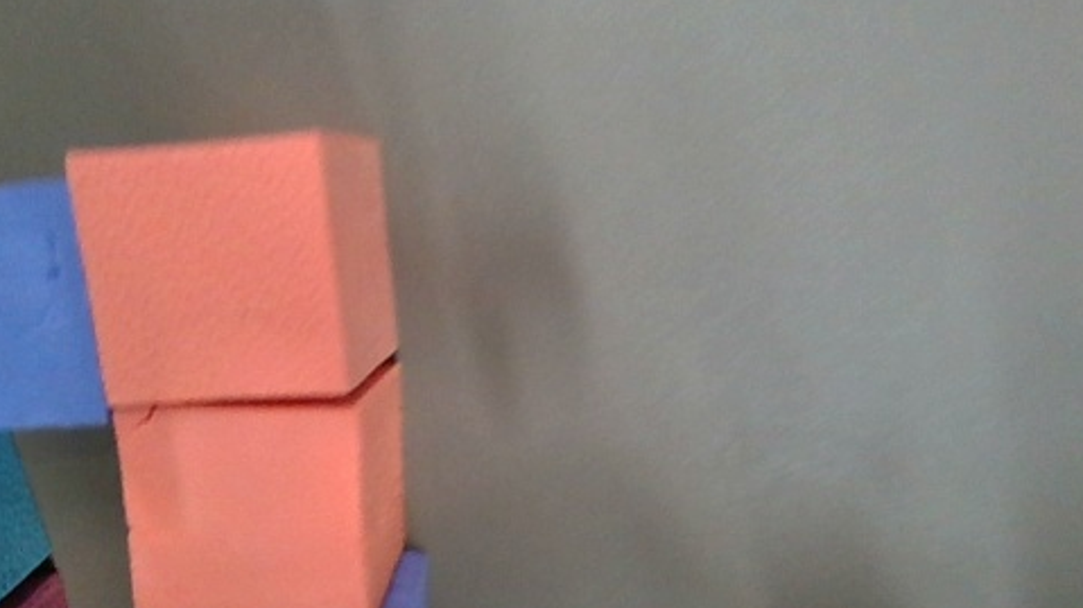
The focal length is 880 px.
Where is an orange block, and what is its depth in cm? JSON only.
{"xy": [238, 263], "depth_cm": 19.8}
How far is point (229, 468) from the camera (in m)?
0.21
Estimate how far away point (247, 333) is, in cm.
20.2
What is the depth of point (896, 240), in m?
0.24
